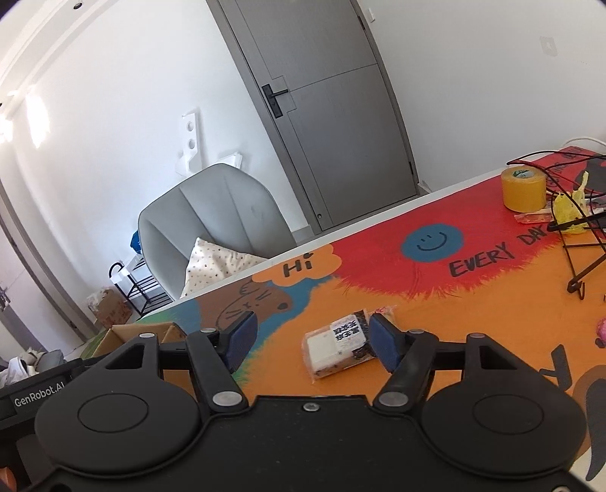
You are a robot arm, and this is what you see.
Would you say the point at (156, 57) or the yellow tape roll at (525, 189) is farther from the camera? Reply in plain English. Answer: The point at (156, 57) is farther.
In this picture, how far from the camera is the point at (466, 109)? Report lengths in millimetres. Reply in plain English. Answer: 942 mm.
how far behind the point at (337, 22), depth-wise, is the point at (374, 178)? Report lengths in millimetres. Reply in plain English. Answer: Around 560 mm, I think.
closer one? the point at (215, 263) / the point at (329, 207)
Reply in plain English. Answer: the point at (215, 263)
Compute the depth of the point at (233, 309) in camera coordinates. Report lengths in millimetres. Reply in plain English. Answer: Estimated at 440 mm.
What distance is there between the point at (329, 207) and the point at (466, 109)? Report lengths in millimetres. Reply in plain English. Answer: The distance is about 1195 mm.
Roughly how far is the point at (156, 57) from the yellow tape roll at (525, 189) in the actual scene? Report lengths in millimetres. Reply in plain English. Answer: It's about 2034 mm.
how far the point at (215, 263) from the point at (374, 178)
Report lengths in millimetres. Reply in plain English. Answer: Estimated: 1403 mm.
